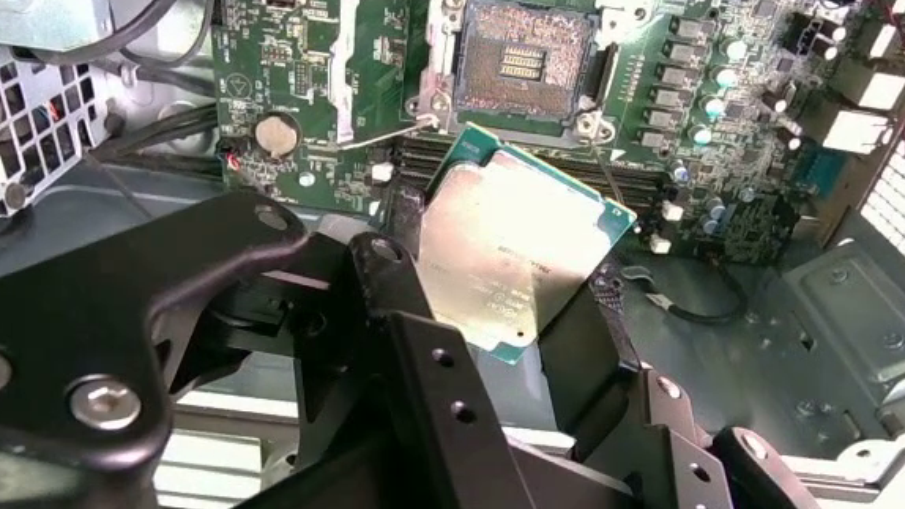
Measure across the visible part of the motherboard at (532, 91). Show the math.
Real span ≈ 30.7 cm
Opposite edges: (218, 91), (904, 91)
Span in the image = 904 - 218 = 686 px
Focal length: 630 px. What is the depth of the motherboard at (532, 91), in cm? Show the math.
Distance from the camera = focal length × real span / span in the image = 630 × 30.7 / 686 = 28.2 cm
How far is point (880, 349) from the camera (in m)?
0.238
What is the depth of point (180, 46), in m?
0.301
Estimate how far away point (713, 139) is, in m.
0.306
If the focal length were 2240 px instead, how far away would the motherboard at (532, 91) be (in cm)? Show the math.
Distance from the camera = focal length × real span / span in the image = 2240 × 30.7 / 686 = 100.2 cm
